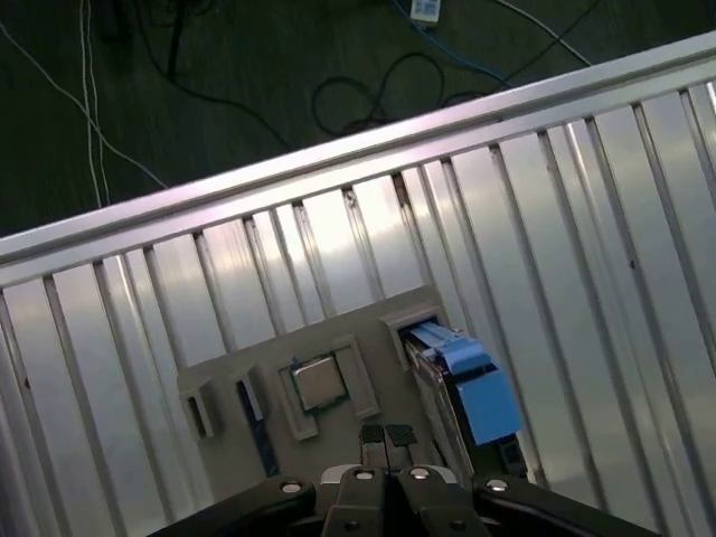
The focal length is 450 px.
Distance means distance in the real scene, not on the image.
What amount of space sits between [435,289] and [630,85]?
228 millimetres

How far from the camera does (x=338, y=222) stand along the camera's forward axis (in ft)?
1.126

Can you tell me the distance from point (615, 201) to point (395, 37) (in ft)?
3.383

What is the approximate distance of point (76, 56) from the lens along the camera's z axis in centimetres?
118.3

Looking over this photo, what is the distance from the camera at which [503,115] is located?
35.2 cm

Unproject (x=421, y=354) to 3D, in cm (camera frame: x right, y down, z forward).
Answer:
(3.4, 4.1, 22.9)

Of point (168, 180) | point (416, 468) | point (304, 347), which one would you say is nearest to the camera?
point (416, 468)

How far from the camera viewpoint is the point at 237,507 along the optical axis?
0.320 feet

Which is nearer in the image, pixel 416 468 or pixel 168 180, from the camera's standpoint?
pixel 416 468

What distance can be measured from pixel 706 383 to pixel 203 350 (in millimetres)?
393

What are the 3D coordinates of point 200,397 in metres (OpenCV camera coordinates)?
(-0.107, 0.086, 0.307)

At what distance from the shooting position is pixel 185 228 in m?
0.340

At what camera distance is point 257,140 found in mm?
1183

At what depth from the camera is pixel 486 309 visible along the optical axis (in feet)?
1.133

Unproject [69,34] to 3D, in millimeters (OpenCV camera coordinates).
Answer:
(-769, -645, 1182)

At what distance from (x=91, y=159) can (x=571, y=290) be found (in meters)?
1.254

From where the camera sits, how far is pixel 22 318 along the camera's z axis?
1.105 feet

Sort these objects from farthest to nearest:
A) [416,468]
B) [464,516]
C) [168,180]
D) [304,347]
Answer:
[168,180]
[304,347]
[416,468]
[464,516]

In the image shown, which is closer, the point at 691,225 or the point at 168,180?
the point at 691,225

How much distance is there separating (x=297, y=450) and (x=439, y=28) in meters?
1.212

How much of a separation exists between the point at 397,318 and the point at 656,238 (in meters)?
0.219

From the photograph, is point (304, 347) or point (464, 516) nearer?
point (464, 516)

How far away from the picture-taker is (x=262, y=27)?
118.6cm
